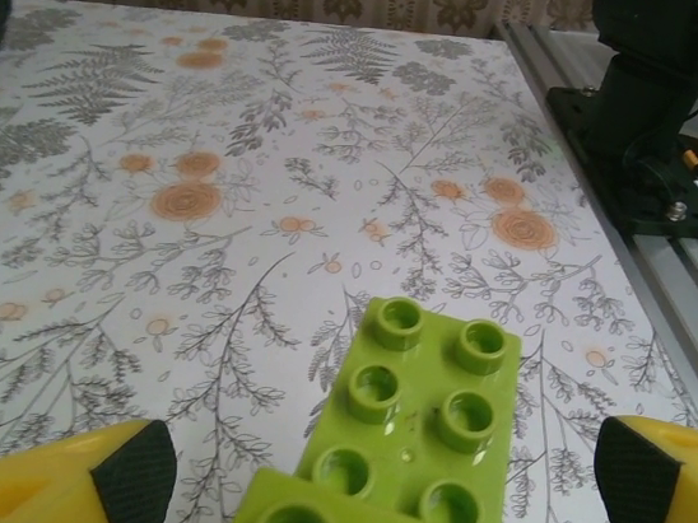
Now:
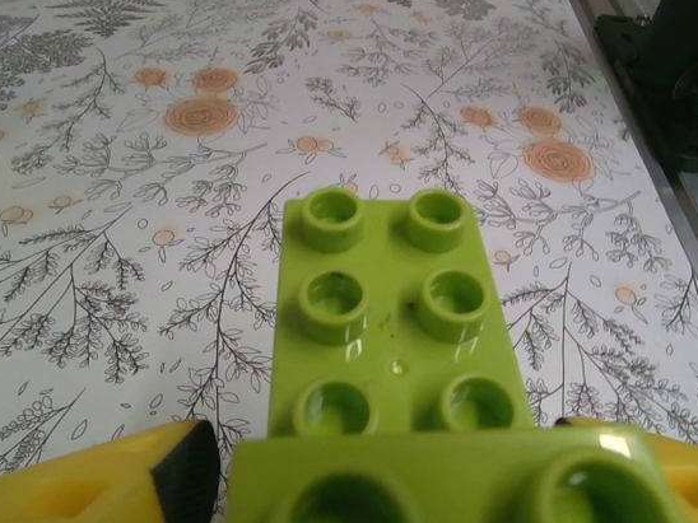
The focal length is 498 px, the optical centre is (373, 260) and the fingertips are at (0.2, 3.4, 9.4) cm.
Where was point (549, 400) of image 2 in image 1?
[534, 467]
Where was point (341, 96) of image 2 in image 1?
[319, 175]
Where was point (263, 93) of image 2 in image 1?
[244, 175]
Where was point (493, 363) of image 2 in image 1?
[484, 479]
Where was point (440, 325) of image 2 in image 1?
[450, 434]
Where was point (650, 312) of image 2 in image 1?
[619, 373]
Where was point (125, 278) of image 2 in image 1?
[122, 370]
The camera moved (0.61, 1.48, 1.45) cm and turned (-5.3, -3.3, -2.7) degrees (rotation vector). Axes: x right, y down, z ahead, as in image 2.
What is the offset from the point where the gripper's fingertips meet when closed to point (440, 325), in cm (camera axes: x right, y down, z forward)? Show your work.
Same point in image 1: (450, 434)
Lens distortion: small
Corrected for the turn = (450, 434) rotated by (5.3, 3.3, 2.7) degrees = (470, 389)
Shift in y = 389 - 325 = 64 px
Pixels from centre = 389 - 260 = 129 px
Depth = (focal length × move down - pixels from centre × move ahead) / shift = (498 × 1.48 - 129 × 1.45) / 64 = (737.04 - 187.05) / 64 = 549.99 / 64 = 8.6 cm
Right of the camera = (x - centre x) × depth / focal length = (440 - 373) × 8.6 / 498 = 1.2 cm
Down from the camera = (y - centre y) × depth / focal length = (325 - 260) × 8.6 / 498 = 1.1 cm
From the fingertips = (right, down, depth) - fingertips = (1.2, 1.1, 8.6) - (0.2, 3.4, 9.4) = (1.0, -2.3, -0.8) cm
Between the fingers? no
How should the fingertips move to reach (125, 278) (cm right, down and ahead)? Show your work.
Same point in image 1: (122, 370)
Lens distortion: small
Corrected for the turn = (122, 370) rotated by (5.3, 3.3, 2.7) degrees = (157, 310)
Shift in x = 157 - 125 = 32 px
Pixels from centre = 157 - 373 = -216 px
Depth = (focal length × move right - pixels from centre × move ahead) / shift = (498 × 0.61 - (-216) × 1.45) / 32 = (303.78 - (-313.2)) / 32 = 616.98 / 32 = 19.3 cm
Right of the camera = (x - centre x) × depth / focal length = (125 - 373) × 19.3 / 498 = -9.6 cm
Down from the camera = (y - centre y) × depth / focal length = (278 - 260) × 19.3 / 498 = 0.7 cm
From the fingertips = (right, down, depth) - fingertips = (-9.6, 0.7, 19.3) - (0.2, 3.4, 9.4) = (-9.8, -2.7, 9.9) cm
Between the fingers? no
